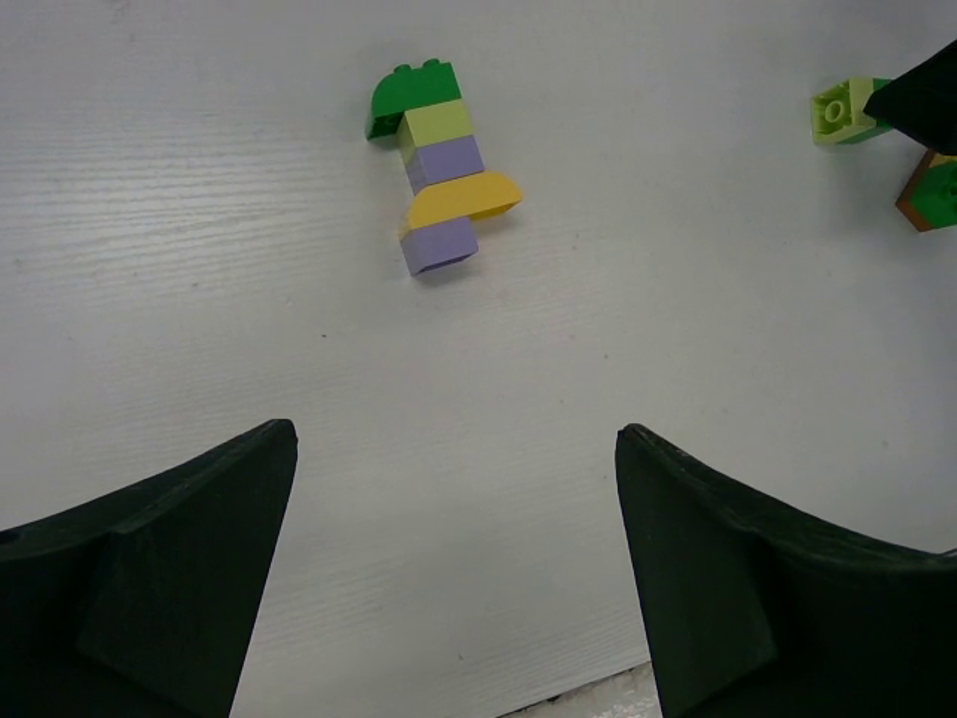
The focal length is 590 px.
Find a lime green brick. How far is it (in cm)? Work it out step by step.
Location: (839, 120)
Edges: (850, 78), (850, 142)
Size in the image = 142 - 78 = 64 px
Real size ≈ 3.9 cm
Distance = focal length · real size / size in the image = 590 · 3.9 / 64 = 36.0 cm
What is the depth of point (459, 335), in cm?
32.5
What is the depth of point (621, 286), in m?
0.35
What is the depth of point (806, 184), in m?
0.39
